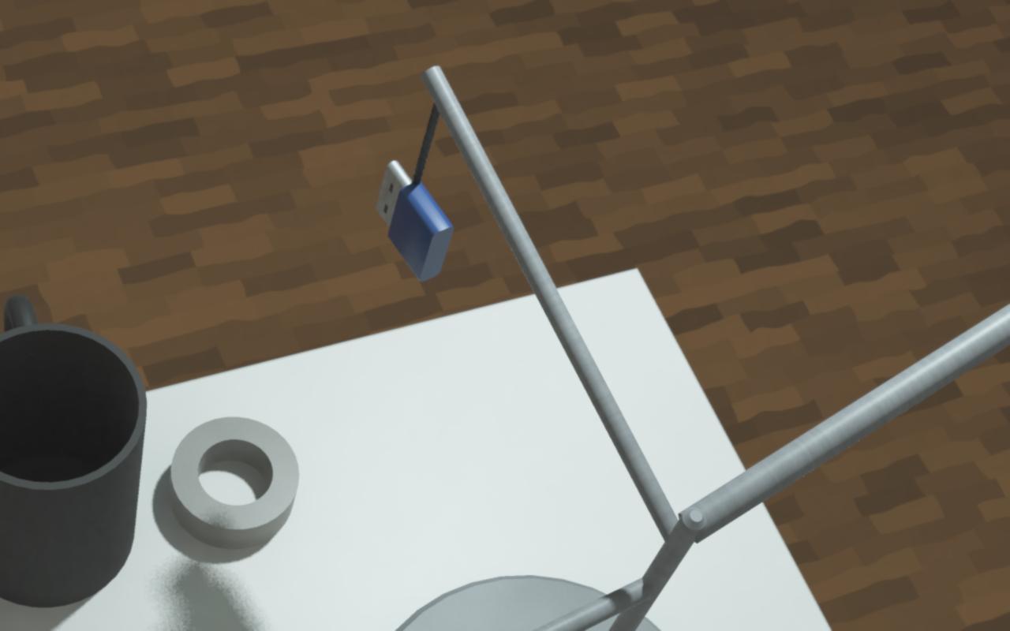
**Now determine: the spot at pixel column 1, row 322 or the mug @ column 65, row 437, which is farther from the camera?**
The spot at pixel column 1, row 322, by depth.

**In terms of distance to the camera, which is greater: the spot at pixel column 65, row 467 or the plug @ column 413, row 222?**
The more distant is the spot at pixel column 65, row 467.

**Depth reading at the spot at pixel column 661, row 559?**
It's roughly 59.7cm from the lens.

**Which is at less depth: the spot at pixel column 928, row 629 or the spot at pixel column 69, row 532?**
The spot at pixel column 69, row 532, it seems.

